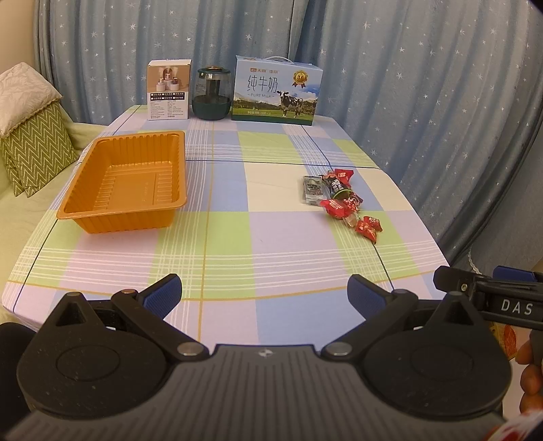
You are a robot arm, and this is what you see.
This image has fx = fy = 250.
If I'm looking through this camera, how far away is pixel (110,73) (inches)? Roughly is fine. 39
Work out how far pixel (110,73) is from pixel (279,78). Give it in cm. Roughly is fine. 96
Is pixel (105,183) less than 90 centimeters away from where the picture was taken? yes
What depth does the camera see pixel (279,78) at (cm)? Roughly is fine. 71
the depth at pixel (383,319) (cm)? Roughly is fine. 7
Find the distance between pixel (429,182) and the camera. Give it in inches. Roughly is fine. 44
